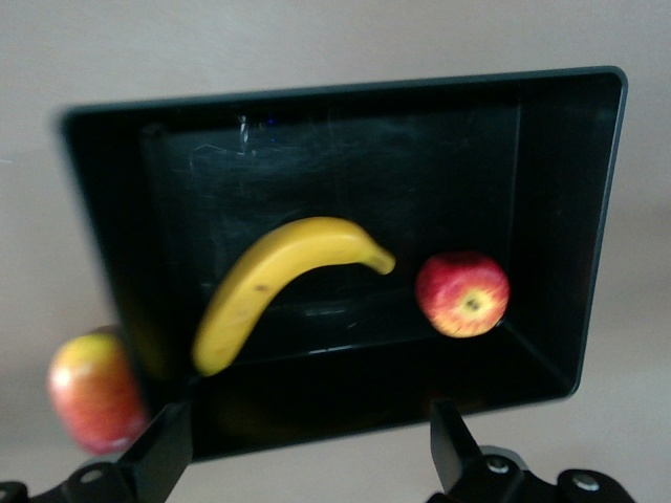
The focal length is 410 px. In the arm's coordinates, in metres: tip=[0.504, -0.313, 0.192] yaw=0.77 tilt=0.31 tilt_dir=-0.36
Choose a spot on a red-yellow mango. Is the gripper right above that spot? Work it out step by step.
Red-yellow mango: at (93, 393)
Where the gripper would land: (296, 265)
Error right in the image ~ -0.163 m
Error up in the image ~ -0.089 m
Image right, in the arm's axes = (cos(yaw), sin(yaw)) = (cos(0.77), sin(0.77)) = (0.718, 0.696)
Image up, in the arm's axes = (-sin(yaw), cos(yaw)) = (-0.696, 0.718)
Move = error right * image right + error up * image up = -0.163 * (0.718, 0.696) + (-0.089) * (-0.696, 0.718) = (-0.055, -0.177) m
New position = tip + move = (0.504, -0.313) + (-0.055, -0.177) = (0.449, -0.490) m
Distance to move = sqrt((-0.055)**2 + (-0.177)**2) = 0.185 m
Lined up (within 0.02 m)? 0.185 >= 0.02, so no
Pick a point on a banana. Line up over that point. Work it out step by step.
Banana: at (279, 283)
Where the gripper would land: (296, 265)
Error right in the image ~ -0.015 m
Error up in the image ~ -0.014 m
Image right, in the arm's axes = (cos(yaw), sin(yaw)) = (cos(0.77), sin(0.77)) = (0.718, 0.696)
Image up, in the arm's axes = (-sin(yaw), cos(yaw)) = (-0.696, 0.718)
Move = error right * image right + error up * image up = -0.015 * (0.718, 0.696) + (-0.014) * (-0.696, 0.718) = (-0.001, -0.020) m
New position = tip + move = (0.504, -0.313) + (-0.001, -0.020) = (0.503, -0.333) m
Distance to move = sqrt((-0.001)**2 + (-0.020)**2) = 0.02002 m
Lined up before moving (within 0.02 m)? 0.02002 >= 0.02, so no
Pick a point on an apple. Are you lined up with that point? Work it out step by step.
Apple: at (462, 294)
Where the gripper would land: (296, 265)
Error right in the image ~ 0.125 m
Error up in the image ~ -0.025 m
Image right, in the arm's axes = (cos(yaw), sin(yaw)) = (cos(0.77), sin(0.77)) = (0.718, 0.696)
Image up, in the arm's axes = (-sin(yaw), cos(yaw)) = (-0.696, 0.718)
Move = error right * image right + error up * image up = 0.125 * (0.718, 0.696) + (-0.025) * (-0.696, 0.718) = (0.107, 0.069) m
New position = tip + move = (0.504, -0.313) + (0.107, 0.069) = (0.611, -0.244) m
Distance to move = sqrt(0.107**2 + 0.069**2) = 0.127 m
Lined up (within 0.02 m)? 0.127 >= 0.02, so no
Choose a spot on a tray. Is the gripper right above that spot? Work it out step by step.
Tray: at (598, 210)
Where the gripper would land: (296, 265)
Error right in the image ~ 0.205 m
Error up in the image ~ 0.043 m
Image right, in the arm's axes = (cos(yaw), sin(yaw)) = (cos(0.77), sin(0.77)) = (0.718, 0.696)
Image up, in the arm's axes = (-sin(yaw), cos(yaw)) = (-0.696, 0.718)
Move = error right * image right + error up * image up = 0.205 * (0.718, 0.696) + 0.043 * (-0.696, 0.718) = (0.117, 0.174) m
New position = tip + move = (0.504, -0.313) + (0.117, 0.174) = (0.621, -0.139) m
Distance to move = sqrt(0.117**2 + 0.174**2) = 0.210 m
Lined up (within 0.02 m)? 0.210 >= 0.02, so no
